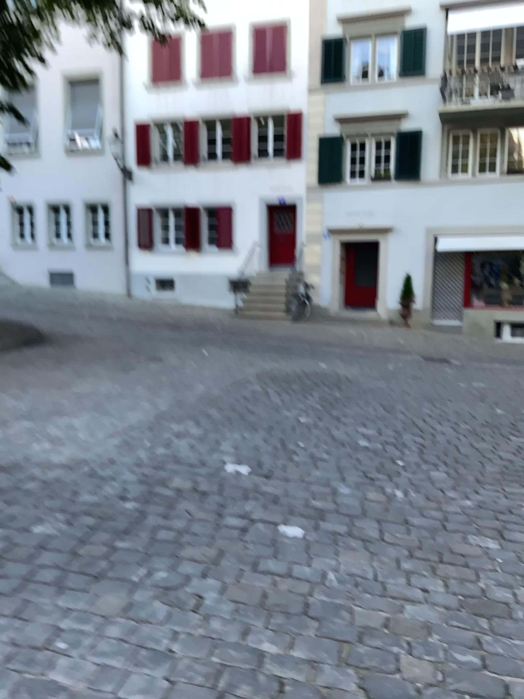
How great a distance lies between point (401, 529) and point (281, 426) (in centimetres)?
204

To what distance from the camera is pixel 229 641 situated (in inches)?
79.0

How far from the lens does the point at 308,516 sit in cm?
309

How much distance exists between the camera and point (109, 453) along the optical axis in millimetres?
3895

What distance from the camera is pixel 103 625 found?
205 cm

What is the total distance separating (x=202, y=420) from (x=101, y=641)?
297cm

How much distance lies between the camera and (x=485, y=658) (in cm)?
201

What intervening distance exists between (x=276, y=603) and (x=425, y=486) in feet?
5.61

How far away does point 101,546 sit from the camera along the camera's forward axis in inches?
103

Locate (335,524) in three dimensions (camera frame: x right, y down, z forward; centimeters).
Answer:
(38, 94, 301)

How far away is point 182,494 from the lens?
3287mm

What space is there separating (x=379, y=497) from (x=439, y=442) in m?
1.46

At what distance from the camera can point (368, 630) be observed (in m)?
2.13

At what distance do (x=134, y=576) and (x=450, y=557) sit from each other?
1449 mm

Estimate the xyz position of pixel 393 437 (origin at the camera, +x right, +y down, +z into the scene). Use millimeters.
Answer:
(1077, 775, 4781)

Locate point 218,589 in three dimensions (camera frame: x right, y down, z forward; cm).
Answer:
(-17, 98, 232)

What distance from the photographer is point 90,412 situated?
4.89 meters
